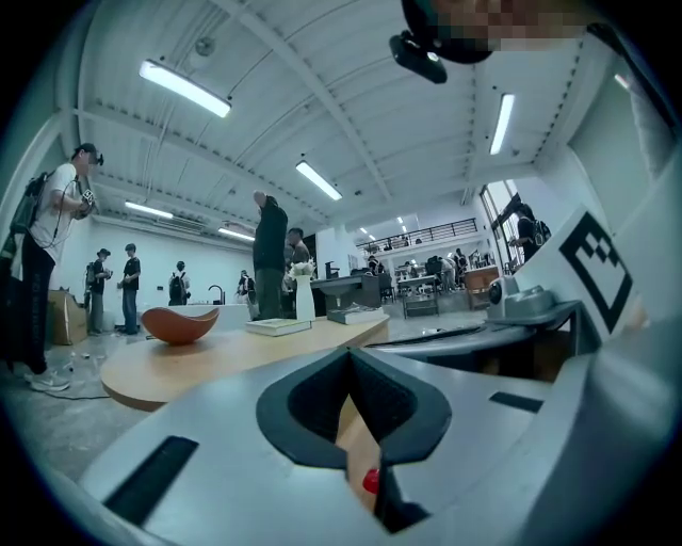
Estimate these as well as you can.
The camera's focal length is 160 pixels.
Based on this photo, what's the distance between point column 364, row 156 and the tabletop at column 214, row 356? -> The distance is about 9.4 ft.
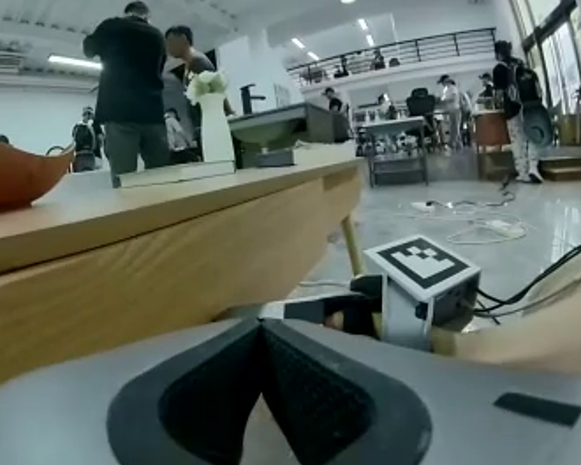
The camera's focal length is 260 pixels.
Based on this photo, what's the distance between point column 419, row 187 and the table at column 161, row 206? -> The distance is about 10.2 ft.
